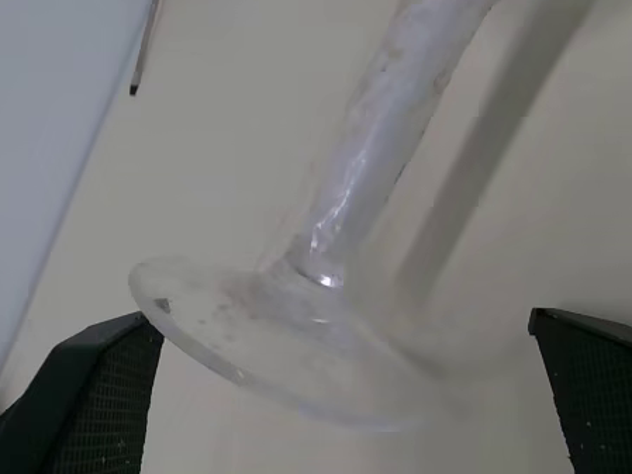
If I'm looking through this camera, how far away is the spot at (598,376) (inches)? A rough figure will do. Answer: 3 inches
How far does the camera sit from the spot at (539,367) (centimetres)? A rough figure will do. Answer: 10 centimetres
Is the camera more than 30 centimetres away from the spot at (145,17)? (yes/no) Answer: yes
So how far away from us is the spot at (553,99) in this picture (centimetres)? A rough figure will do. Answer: 13 centimetres
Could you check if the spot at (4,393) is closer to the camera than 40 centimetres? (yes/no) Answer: no
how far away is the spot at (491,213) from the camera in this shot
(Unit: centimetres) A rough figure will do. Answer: 13 centimetres
